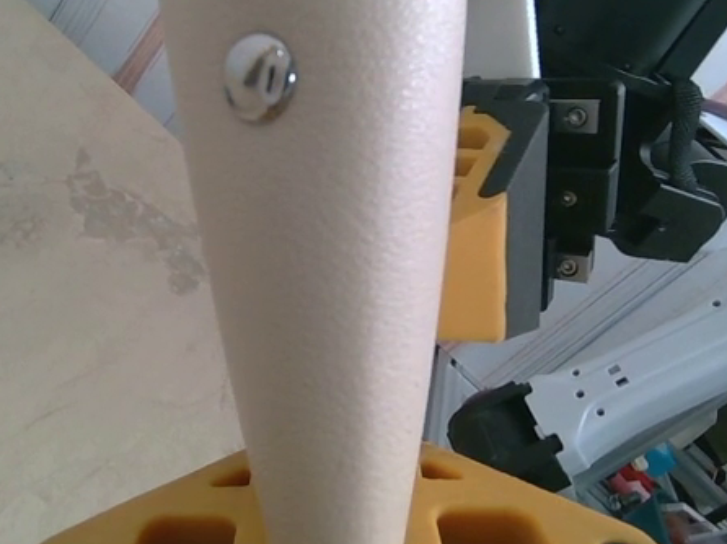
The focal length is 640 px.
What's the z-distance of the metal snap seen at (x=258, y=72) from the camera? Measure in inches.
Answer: 1.8 inches
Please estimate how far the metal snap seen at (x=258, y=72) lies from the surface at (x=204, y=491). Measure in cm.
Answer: 5.3 centimeters
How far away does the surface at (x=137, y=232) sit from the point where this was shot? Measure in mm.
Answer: 550 millimeters
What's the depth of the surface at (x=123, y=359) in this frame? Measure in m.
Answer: 0.443 meters
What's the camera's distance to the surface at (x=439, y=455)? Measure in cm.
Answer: 8.8 centimeters
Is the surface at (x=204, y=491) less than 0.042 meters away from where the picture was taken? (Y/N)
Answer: N
